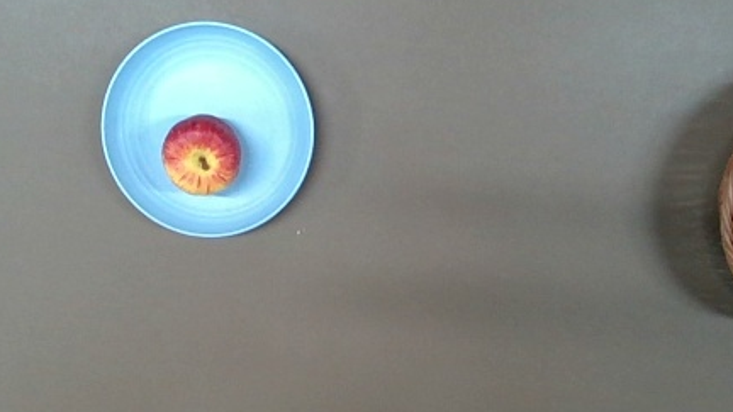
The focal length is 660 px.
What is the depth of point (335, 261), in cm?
65.8
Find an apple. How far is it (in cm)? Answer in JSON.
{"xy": [202, 153], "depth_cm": 57.7}
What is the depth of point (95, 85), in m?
0.631
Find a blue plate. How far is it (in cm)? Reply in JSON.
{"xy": [199, 68], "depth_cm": 61.7}
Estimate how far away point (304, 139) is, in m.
0.615
